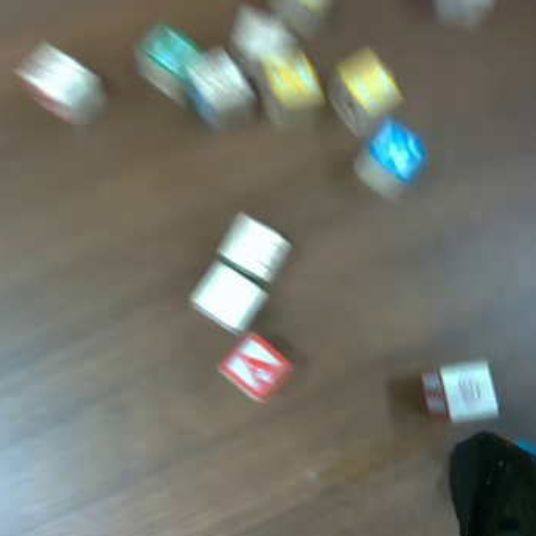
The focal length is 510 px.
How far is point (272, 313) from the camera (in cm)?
33.2
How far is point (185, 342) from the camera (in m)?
0.327
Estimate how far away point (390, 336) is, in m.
0.331
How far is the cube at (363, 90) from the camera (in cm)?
33.2
